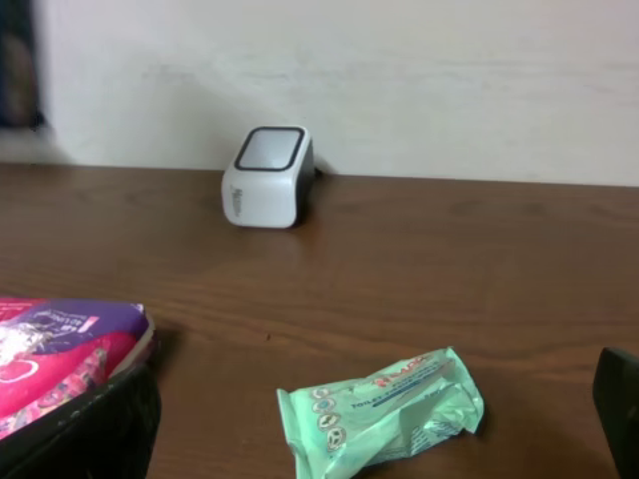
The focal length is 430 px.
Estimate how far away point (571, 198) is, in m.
0.542
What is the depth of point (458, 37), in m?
0.513
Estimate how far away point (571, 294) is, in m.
0.379
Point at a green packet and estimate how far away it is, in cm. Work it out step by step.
Location: (360, 423)
Opposite edges: (286, 440), (477, 393)
Apparent size = sqrt((477 - 286)**2 + (440 - 393)**2) = 197 px
Physical size ~ 11.6 cm
Distance = focal length * physical size / apparent size = 430 * 11.6 / 197 = 25.3 cm
